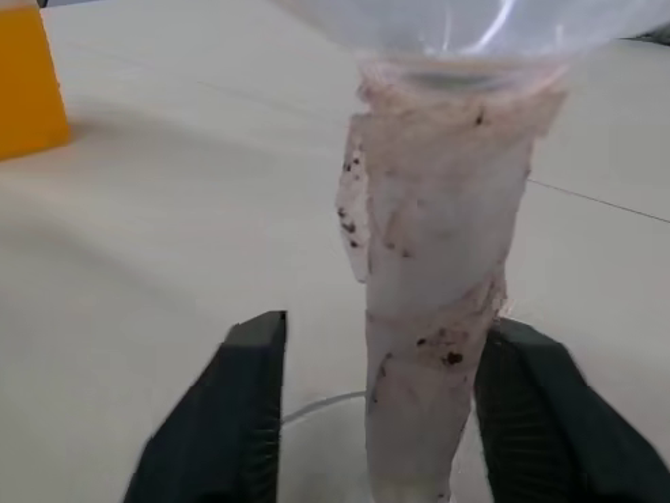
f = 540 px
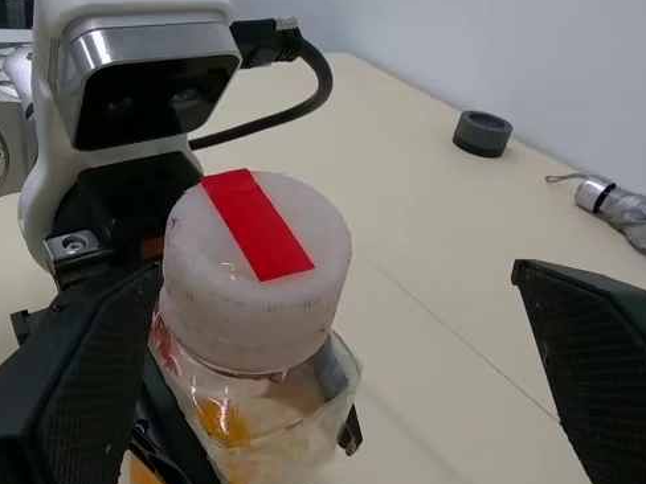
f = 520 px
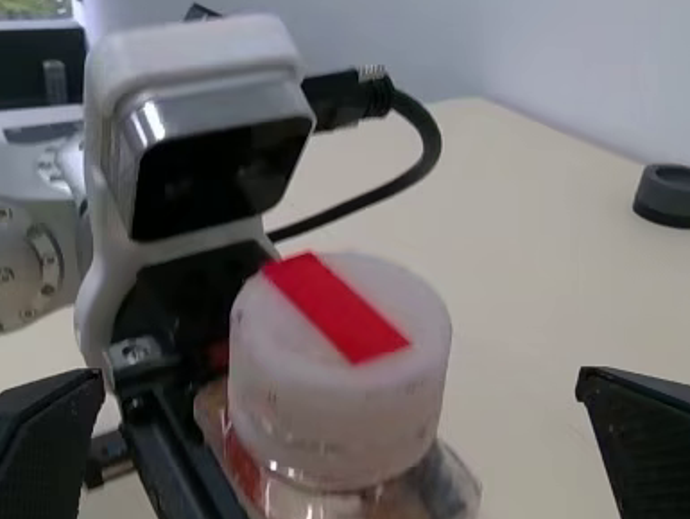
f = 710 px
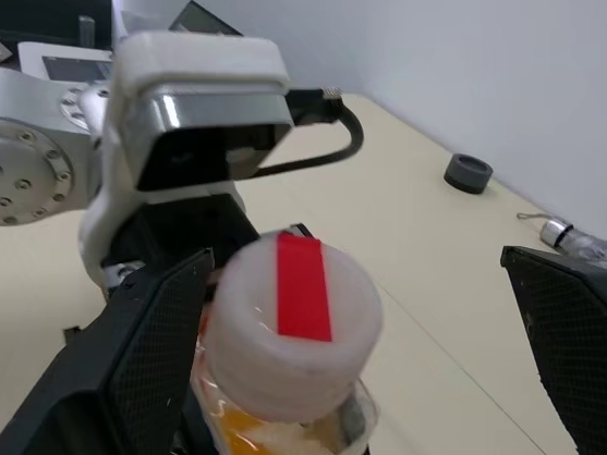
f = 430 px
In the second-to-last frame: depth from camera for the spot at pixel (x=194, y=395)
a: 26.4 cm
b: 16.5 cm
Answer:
b
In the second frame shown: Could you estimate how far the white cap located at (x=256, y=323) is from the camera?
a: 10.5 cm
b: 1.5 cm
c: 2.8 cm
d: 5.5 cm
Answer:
a
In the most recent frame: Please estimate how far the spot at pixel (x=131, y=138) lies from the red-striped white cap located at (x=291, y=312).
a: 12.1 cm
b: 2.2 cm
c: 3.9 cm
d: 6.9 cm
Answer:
d
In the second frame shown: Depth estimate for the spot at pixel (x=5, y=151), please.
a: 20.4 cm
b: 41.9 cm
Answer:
a
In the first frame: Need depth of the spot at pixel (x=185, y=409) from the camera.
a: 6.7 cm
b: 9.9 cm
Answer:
a
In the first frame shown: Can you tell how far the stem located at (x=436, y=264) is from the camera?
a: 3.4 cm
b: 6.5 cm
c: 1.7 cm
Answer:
b
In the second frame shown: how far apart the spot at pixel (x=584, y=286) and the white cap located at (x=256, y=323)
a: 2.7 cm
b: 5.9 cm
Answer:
b
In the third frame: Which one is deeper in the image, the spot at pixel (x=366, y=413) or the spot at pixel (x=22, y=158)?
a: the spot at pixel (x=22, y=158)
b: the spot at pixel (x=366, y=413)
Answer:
a
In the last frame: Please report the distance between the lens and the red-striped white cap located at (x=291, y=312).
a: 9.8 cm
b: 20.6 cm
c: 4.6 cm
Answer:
a
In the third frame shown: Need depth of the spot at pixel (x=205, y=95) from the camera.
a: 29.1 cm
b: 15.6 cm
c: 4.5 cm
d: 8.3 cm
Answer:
b
